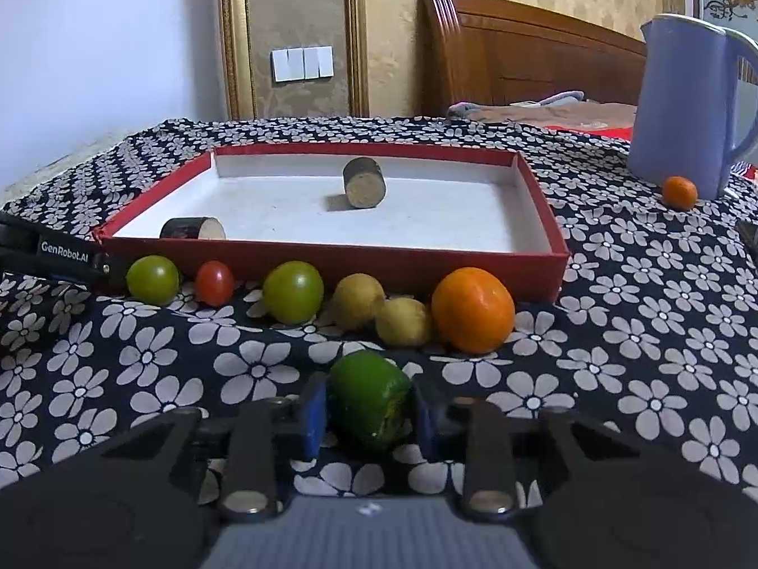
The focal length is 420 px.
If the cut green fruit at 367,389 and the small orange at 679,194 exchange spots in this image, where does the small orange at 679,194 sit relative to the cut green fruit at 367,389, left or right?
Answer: left
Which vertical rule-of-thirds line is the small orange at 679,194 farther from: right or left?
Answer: left
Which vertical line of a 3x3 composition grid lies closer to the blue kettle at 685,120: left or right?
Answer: right
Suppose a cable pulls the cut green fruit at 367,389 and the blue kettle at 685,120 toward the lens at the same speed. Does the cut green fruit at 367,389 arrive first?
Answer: yes
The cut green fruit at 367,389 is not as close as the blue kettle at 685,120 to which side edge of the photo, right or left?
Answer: right
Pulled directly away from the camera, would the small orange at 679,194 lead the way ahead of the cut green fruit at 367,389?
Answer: yes
